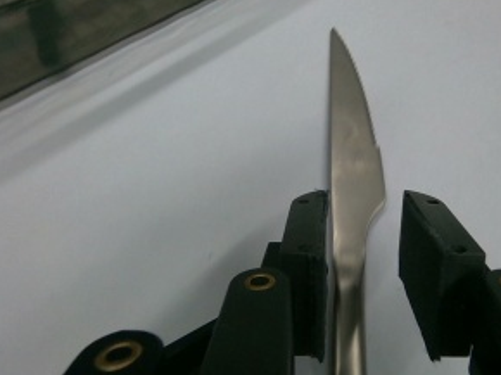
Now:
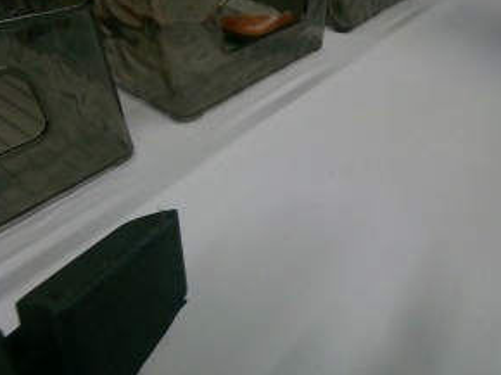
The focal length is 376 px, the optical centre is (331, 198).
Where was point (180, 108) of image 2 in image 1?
out of view
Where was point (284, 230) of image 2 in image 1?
[396, 72]
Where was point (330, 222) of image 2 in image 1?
[442, 70]
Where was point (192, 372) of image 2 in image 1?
[316, 180]
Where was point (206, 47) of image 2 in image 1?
out of view
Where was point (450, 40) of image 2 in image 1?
out of view
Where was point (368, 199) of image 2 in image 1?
[482, 54]
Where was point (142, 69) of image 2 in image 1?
out of view
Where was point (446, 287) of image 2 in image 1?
out of view
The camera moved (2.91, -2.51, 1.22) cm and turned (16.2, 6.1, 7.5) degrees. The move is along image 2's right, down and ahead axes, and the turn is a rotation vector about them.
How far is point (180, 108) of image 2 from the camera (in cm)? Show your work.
Match in image 1: out of view, so can't triangulate
Estimated depth ≈ 21.6 cm
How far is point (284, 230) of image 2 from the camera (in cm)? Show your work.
Match in image 1: (396, 72)
Lens distortion: small
Without the rotation = (396, 72) rotated by (-16.2, -6.1, -7.5) degrees = (344, 179)
Shift in x = 344 − 284 = 60 px
Pixels from centre = 344 − 331 = 13 px
Depth = (focal length × move right − pixels from centre × move ahead) ÷ shift = (376 × 2.91 − 13 × 1.22) ÷ 60 = (1094.16 − 15.86) ÷ 60 = 1078.3 ÷ 60 = 18.0 cm
